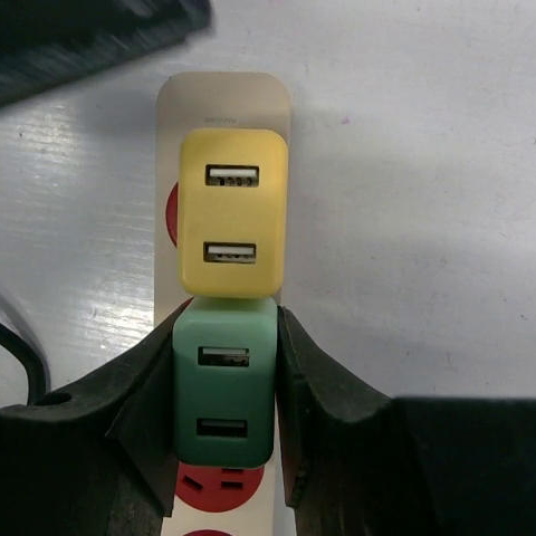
Operator: Suppose we store range-from-camera for the white power strip at column 226, row 98 and the green plug at column 223, row 385. Which gets the minimum of the two ranges, the green plug at column 223, row 385 or the white power strip at column 226, row 98?
A: the green plug
B: the white power strip
Robot: A
Operator: If the robot collected items in top-down order as shown in the photo, which of the yellow plug at column 233, row 212 or the green plug at column 223, row 385 would be collected earlier?
A: the green plug
B: the yellow plug
Robot: B
